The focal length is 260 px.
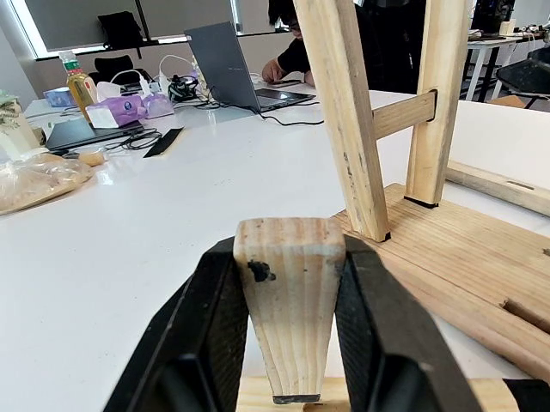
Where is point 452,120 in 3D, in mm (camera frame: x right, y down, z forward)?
(168, -102, 260)

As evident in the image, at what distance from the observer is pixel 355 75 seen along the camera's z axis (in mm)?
173

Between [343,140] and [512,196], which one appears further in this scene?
[512,196]

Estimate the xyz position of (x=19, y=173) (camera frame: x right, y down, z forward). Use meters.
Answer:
(-0.438, -0.081, 0.428)

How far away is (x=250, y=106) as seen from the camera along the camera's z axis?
84.7 centimetres

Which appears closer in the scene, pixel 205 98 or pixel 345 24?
pixel 345 24

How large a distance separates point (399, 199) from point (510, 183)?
0.146m

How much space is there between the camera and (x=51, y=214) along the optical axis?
39.9cm

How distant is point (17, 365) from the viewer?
20.3 cm

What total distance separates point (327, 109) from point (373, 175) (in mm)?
64

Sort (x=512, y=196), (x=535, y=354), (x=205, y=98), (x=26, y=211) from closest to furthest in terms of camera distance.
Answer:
1. (x=535, y=354)
2. (x=512, y=196)
3. (x=26, y=211)
4. (x=205, y=98)

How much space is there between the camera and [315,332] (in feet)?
0.301

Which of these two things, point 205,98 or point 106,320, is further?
point 205,98

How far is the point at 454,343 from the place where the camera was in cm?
18.9

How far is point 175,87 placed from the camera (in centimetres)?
104.9

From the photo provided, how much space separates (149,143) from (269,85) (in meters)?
0.737

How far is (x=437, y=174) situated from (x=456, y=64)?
0.101 metres

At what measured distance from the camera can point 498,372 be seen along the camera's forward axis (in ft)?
0.556

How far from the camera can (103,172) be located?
52.0 cm

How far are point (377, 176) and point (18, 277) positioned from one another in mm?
393

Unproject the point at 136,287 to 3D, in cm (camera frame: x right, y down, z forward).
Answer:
(-14.8, 6.5, 26.3)

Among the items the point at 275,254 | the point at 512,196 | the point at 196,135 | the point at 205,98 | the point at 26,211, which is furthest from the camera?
the point at 205,98

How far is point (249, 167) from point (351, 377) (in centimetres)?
44.5
